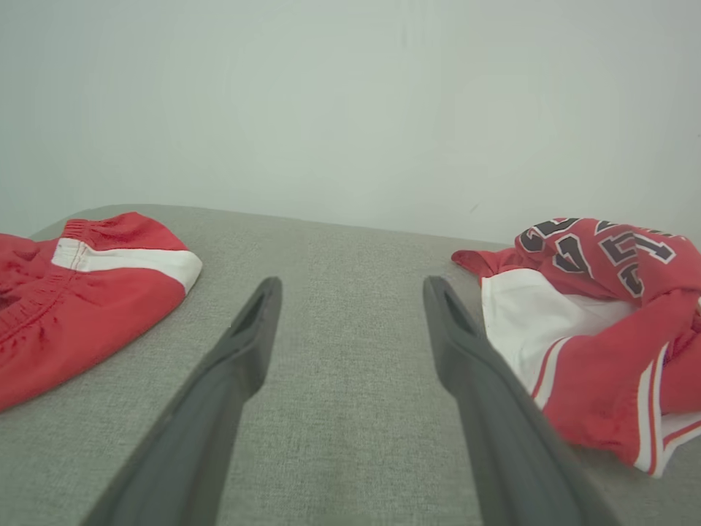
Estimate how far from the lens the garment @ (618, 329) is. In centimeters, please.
Around 21 cm.
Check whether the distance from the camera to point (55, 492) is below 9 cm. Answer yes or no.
No.
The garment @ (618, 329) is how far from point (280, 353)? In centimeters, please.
22 cm
